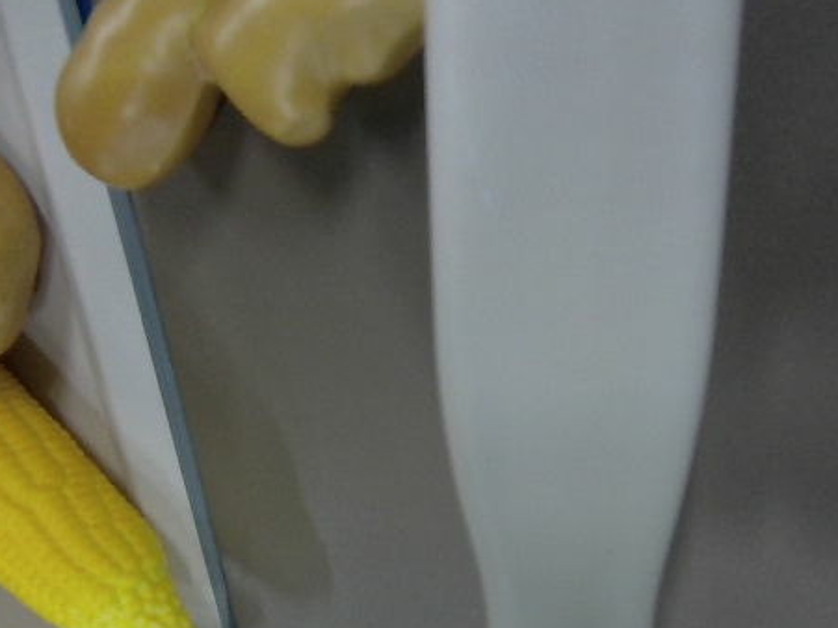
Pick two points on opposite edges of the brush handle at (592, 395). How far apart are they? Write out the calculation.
True span ≈ 3.1 cm
Opposite edges: (443, 395), (701, 395)
Span in pixels = 701 - 443 = 258 px
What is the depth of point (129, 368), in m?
0.267
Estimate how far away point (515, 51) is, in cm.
9.0
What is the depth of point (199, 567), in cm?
28.0
